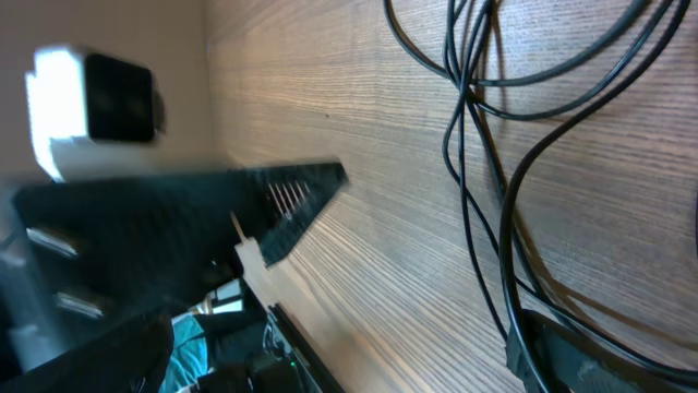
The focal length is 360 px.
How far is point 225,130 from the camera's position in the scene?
2.543 ft

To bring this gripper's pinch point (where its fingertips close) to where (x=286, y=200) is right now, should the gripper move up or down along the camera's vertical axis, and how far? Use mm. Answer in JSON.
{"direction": "up", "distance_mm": 32}

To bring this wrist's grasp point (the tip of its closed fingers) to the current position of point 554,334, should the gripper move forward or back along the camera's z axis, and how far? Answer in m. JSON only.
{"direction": "back", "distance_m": 0.018}

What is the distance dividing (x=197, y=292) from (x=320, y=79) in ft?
0.927

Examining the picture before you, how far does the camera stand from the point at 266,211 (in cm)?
21.4

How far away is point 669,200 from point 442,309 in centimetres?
17.0

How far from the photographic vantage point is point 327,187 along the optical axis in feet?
0.646

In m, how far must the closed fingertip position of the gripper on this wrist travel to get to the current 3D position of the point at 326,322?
0.402

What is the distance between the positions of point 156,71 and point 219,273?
2.453 ft

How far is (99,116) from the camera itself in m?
0.160

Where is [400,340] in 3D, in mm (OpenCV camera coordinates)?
(53, 138, 338)

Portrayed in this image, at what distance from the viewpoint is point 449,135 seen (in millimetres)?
250

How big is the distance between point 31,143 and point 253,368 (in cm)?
63.9

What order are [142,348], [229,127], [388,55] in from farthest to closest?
[229,127], [388,55], [142,348]

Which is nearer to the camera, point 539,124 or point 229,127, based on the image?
point 539,124

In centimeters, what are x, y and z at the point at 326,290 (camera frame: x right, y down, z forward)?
(-2.4, 12.3, 45.8)

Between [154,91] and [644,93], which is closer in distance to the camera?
[644,93]

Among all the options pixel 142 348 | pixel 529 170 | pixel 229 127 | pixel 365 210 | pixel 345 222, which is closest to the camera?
pixel 142 348

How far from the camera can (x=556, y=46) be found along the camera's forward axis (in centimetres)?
18.2

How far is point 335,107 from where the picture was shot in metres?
0.373

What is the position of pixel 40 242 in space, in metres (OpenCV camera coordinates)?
(-0.095, 0.015, 0.110)

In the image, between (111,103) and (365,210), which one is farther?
(365,210)

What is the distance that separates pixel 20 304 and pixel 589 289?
244 millimetres

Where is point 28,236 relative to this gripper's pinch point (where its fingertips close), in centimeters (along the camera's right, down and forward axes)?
(-9.7, -2.2, 1.3)

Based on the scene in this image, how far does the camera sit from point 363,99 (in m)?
0.330

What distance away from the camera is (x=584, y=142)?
0.583 ft

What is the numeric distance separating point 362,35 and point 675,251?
268 millimetres
